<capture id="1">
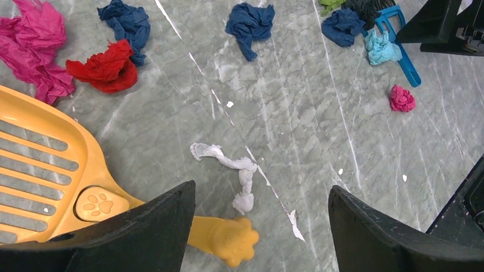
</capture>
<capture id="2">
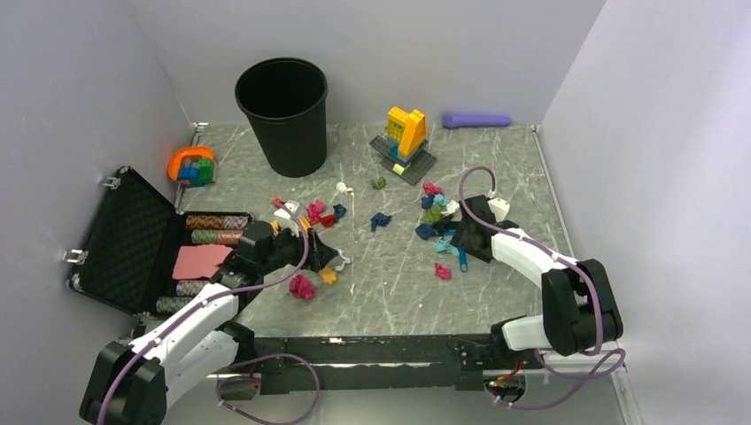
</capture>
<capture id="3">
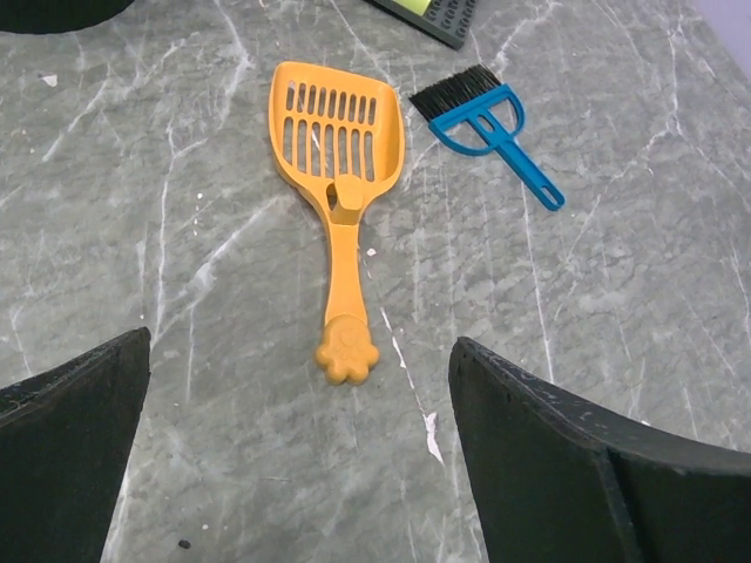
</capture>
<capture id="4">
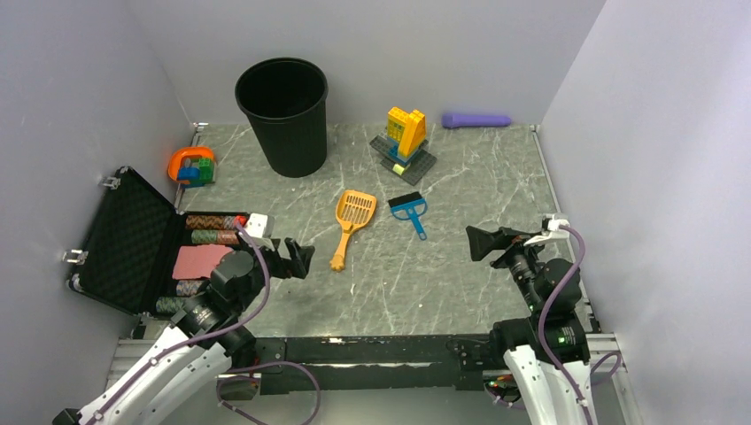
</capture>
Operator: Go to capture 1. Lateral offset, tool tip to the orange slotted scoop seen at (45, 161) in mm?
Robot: 154 millimeters left
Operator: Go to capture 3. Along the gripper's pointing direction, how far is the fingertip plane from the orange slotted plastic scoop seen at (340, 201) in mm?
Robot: 168 millimeters
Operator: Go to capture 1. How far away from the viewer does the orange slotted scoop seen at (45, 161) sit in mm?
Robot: 194 millimeters
